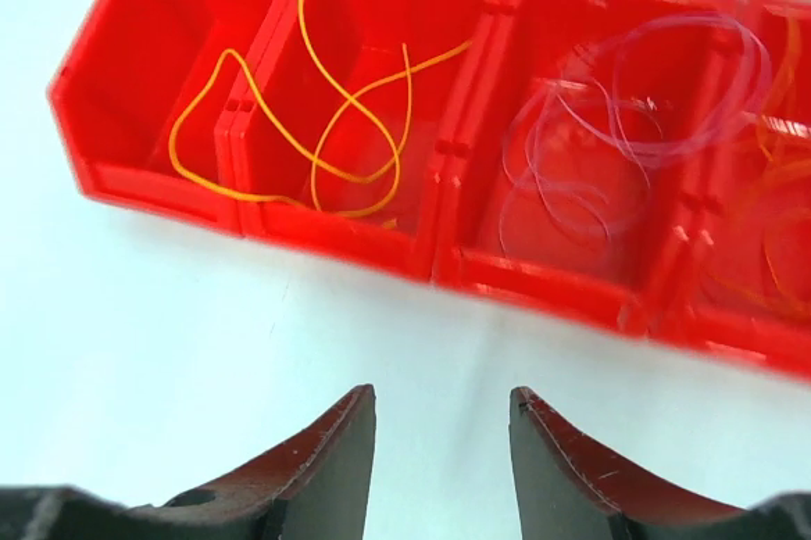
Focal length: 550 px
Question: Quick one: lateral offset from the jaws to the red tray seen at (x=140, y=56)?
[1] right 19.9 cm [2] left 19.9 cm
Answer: 2

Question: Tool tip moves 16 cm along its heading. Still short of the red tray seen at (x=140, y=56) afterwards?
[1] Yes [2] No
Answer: 1

